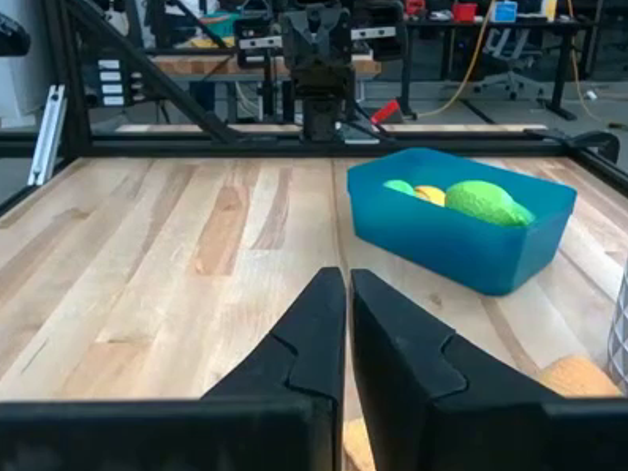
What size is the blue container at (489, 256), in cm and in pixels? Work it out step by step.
True size ≈ 19.3 cm
Edges: (348, 192), (556, 248)
Apparent size = √((556 - 348)² + (248 - 192)²) = 215 px
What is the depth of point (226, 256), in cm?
48.7
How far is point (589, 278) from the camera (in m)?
0.450
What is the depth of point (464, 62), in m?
4.650
